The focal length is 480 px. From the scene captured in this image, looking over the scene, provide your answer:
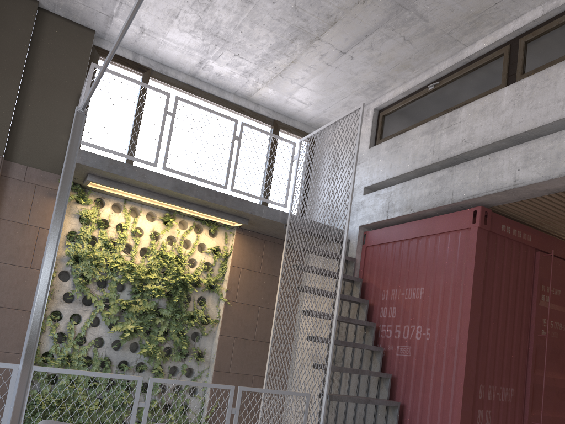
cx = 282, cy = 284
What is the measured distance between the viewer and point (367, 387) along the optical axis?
5.90 m

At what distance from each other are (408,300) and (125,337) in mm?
3607

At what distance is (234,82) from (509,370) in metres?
5.29

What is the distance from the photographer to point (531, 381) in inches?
211

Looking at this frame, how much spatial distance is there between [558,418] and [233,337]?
418cm

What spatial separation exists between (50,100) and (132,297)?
2.62 meters

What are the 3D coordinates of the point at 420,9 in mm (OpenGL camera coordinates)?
(1444, 2891, -5074)

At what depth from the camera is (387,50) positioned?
581cm

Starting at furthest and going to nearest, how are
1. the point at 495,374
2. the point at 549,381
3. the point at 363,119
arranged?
the point at 363,119
the point at 549,381
the point at 495,374

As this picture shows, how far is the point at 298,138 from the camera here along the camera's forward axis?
25.9 ft

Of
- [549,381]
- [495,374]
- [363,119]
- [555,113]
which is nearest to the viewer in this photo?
[555,113]

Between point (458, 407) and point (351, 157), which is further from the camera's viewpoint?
point (351, 157)

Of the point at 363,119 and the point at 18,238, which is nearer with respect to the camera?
the point at 18,238

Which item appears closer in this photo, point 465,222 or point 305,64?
point 465,222

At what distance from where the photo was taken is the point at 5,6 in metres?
5.65

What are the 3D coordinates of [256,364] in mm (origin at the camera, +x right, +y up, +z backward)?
(-384, -1168, -7097)

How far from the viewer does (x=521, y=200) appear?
498 cm

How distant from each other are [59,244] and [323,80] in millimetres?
4092

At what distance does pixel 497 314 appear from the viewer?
5188 mm

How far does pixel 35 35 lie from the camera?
5.90 m

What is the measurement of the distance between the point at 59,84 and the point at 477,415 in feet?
20.3

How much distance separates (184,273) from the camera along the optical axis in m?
6.81

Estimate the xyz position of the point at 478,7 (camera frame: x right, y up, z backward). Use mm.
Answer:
(1996, 2830, -4938)
